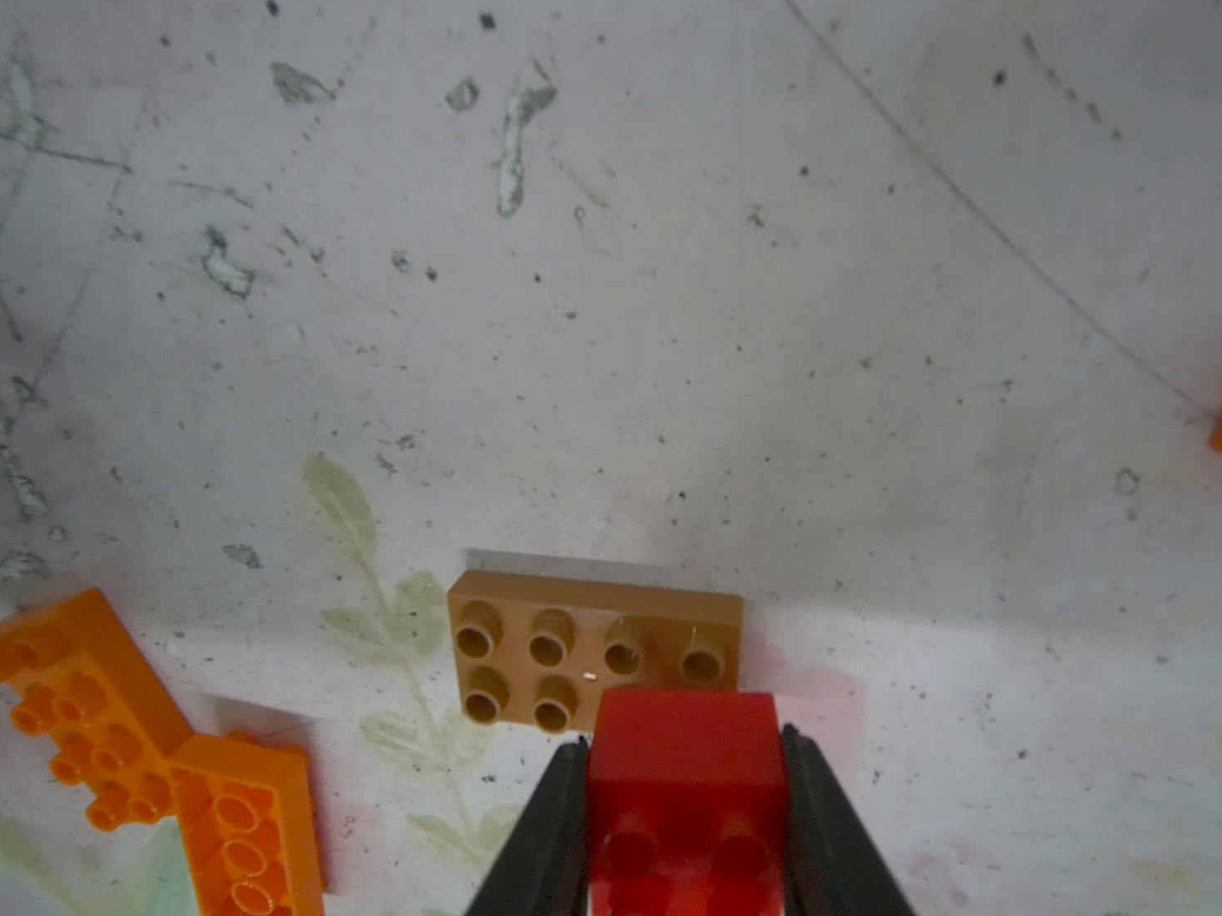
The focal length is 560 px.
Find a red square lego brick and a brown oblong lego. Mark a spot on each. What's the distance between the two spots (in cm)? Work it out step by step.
Red square lego brick: at (687, 785), depth ~ 8.4 cm
Brown oblong lego: at (554, 640), depth ~ 11.4 cm
Offset in the image plane ~ 2.9 cm
Depth offset = 11.4 - 8.4 = 3.0 cm
Distance = sqrt(offset in the image plane**2 + depth offset**2) = sqrt(2.9**2 + 3.0**2) = 4.2 cm
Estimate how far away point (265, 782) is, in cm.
14.1
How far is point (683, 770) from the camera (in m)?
0.086
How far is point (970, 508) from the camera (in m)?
0.108
